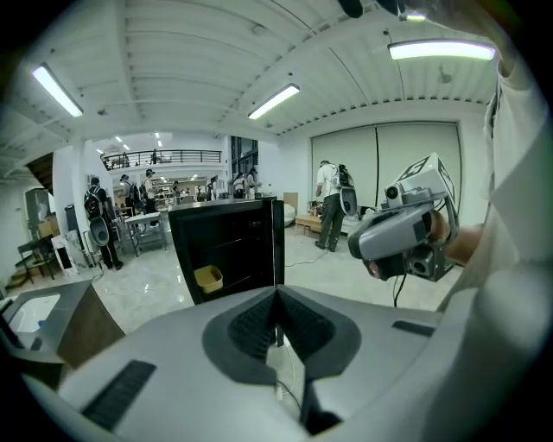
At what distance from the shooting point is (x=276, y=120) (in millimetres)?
2887

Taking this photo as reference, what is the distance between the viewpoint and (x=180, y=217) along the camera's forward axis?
12.96 inches

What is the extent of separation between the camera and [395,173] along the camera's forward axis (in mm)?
2120

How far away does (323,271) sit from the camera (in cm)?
178.7

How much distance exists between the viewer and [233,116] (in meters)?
2.544

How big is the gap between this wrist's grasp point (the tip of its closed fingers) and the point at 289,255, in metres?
2.261

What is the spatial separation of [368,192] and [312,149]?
1.910 m

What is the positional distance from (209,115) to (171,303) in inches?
141.48

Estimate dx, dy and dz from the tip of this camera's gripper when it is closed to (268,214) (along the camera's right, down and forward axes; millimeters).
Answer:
(-45, -84, 454)

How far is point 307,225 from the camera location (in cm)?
328.0

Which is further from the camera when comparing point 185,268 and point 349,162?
point 349,162

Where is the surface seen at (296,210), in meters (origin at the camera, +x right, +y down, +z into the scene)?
(0.626, -0.357, 4.048)

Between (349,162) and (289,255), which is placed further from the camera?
(349,162)

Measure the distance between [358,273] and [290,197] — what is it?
2.961 meters

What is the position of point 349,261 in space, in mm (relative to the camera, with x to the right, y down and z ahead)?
(1227, 670, 1992)

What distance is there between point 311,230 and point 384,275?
10.527 ft

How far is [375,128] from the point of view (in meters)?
2.122

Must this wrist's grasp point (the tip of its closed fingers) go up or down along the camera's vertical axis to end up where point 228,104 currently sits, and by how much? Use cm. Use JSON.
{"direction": "up", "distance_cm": 243.4}

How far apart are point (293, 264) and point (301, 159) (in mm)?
2926

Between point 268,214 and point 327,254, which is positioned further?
point 327,254

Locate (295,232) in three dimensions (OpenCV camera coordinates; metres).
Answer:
(0.504, 0.294, 3.411)

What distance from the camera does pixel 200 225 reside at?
48.9 cm

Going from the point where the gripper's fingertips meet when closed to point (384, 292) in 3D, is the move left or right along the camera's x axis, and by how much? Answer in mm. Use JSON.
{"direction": "right", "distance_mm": 1324}

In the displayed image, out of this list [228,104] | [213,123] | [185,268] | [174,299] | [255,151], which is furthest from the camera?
[255,151]

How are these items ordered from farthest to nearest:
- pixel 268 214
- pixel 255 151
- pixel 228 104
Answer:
pixel 255 151 > pixel 228 104 > pixel 268 214

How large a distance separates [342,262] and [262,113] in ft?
9.909

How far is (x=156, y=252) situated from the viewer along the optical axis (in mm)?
2153
